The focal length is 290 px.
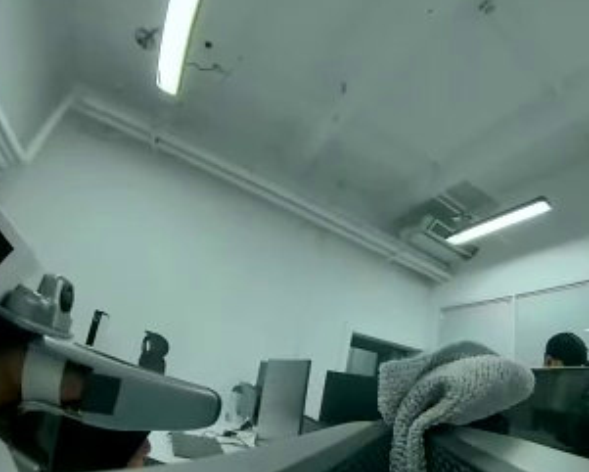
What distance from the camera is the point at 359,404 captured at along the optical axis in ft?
3.458

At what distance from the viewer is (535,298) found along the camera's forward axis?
222.9 cm

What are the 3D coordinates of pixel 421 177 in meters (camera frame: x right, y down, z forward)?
(1.410, -0.715, 3.168)

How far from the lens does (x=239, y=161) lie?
350.4cm

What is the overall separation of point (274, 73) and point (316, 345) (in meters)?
2.685

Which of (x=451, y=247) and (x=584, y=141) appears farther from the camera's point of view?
(x=451, y=247)

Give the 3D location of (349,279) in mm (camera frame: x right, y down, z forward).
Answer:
(641, 515, 3522)

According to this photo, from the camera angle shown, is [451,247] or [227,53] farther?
[451,247]

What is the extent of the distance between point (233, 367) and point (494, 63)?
3.523 m

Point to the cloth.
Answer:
(413, 447)

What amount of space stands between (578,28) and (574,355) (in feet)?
7.448

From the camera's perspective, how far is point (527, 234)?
8.606 ft

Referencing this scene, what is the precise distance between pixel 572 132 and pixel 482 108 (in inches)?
37.65

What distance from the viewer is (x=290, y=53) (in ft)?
7.766

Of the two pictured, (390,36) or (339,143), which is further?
(339,143)

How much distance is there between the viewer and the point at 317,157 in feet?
11.530

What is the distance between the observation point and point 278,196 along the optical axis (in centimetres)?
317.0

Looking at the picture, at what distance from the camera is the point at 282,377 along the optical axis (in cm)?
91.0
